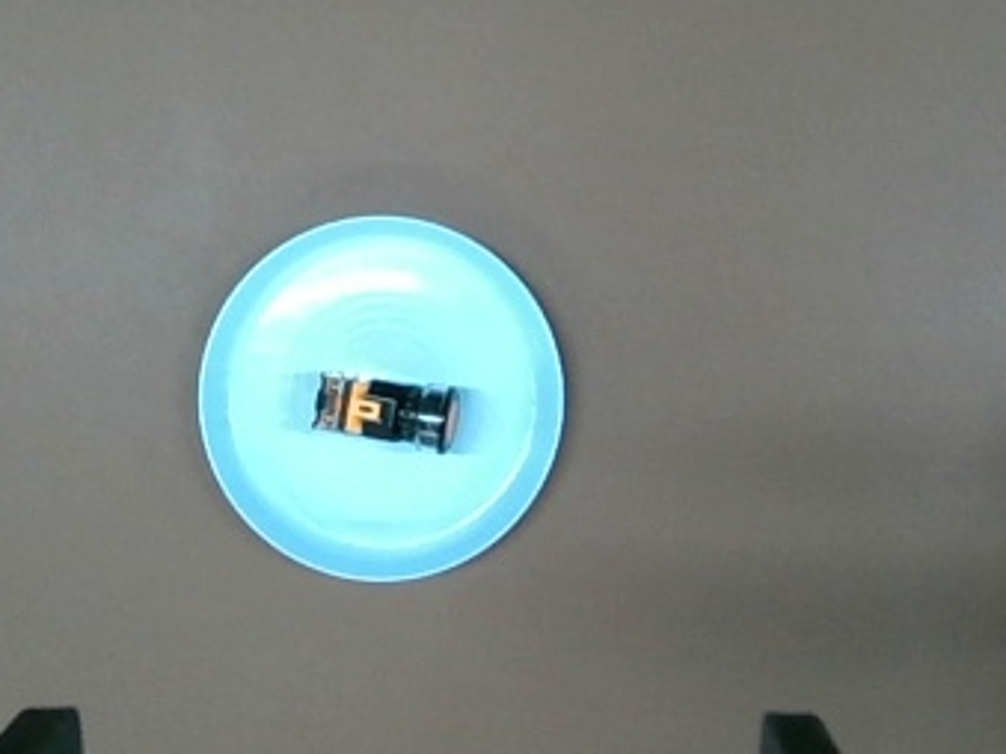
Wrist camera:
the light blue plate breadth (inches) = 7.3
